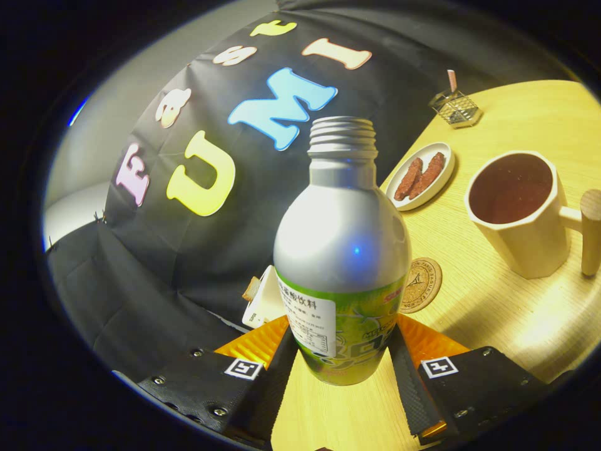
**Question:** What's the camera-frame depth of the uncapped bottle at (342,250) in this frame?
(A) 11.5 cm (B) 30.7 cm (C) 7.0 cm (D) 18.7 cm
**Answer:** (C) 7.0 cm

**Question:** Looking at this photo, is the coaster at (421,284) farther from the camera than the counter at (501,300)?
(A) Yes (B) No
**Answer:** (A) Yes

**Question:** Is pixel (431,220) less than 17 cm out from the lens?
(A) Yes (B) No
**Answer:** (B) No

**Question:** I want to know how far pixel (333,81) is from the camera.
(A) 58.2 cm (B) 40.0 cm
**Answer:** (A) 58.2 cm

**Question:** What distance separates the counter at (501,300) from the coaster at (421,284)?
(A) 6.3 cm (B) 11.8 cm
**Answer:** (B) 11.8 cm

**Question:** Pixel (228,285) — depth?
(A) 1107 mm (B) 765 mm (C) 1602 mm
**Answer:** (B) 765 mm

